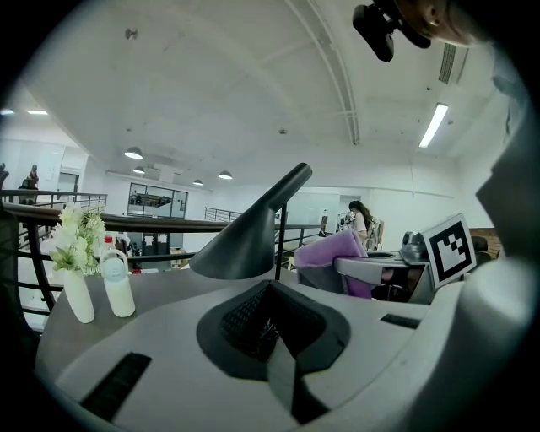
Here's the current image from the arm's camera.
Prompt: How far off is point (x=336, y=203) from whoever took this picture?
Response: 3.97 m

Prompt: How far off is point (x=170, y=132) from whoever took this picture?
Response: 3.23 m

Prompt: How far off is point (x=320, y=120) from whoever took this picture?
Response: 2.77 m

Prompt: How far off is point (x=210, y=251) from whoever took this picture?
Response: 0.19 m

